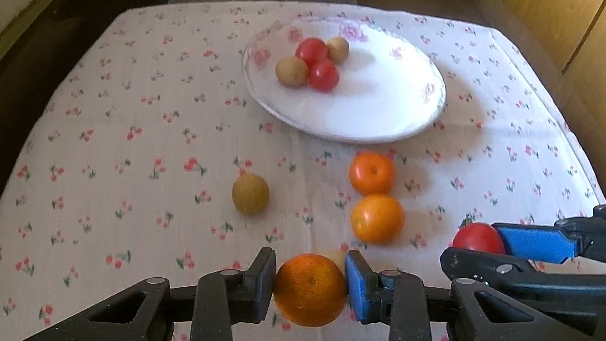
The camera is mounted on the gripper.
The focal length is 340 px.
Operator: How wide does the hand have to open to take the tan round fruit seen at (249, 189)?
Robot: 2.5 cm
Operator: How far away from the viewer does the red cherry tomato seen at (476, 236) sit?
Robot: 16.2 cm
